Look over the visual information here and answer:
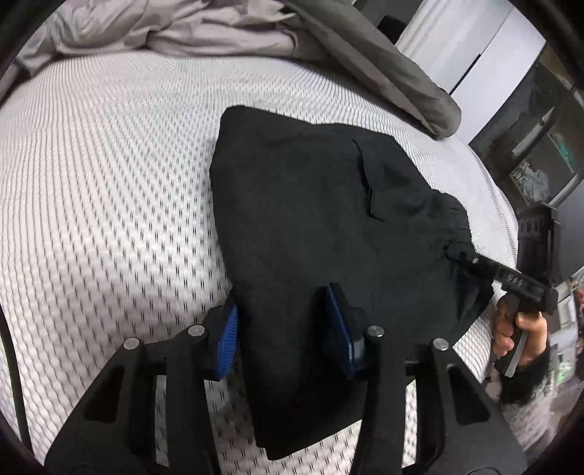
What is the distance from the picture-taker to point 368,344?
0.08 metres

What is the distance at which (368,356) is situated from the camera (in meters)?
0.07

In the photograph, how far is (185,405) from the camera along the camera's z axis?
0.152 feet

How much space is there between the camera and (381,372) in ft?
0.20

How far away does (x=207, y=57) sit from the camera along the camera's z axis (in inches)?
15.02

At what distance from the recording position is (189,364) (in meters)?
0.07

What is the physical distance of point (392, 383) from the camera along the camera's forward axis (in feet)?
0.17

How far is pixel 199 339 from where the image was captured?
0.08 metres
